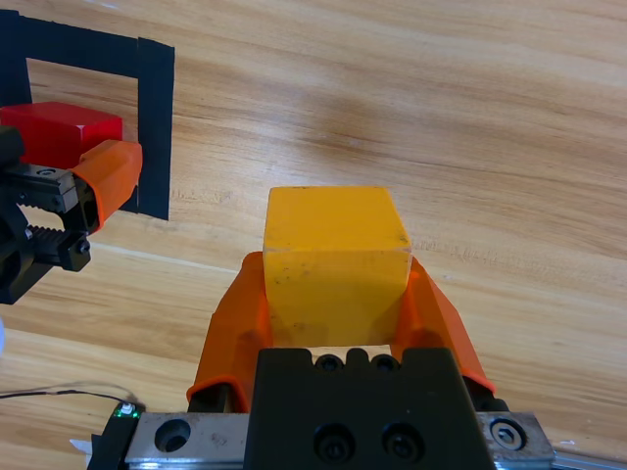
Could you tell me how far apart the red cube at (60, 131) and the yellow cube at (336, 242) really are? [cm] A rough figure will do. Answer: 16 centimetres.
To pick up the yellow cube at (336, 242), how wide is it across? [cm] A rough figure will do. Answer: 4 centimetres.
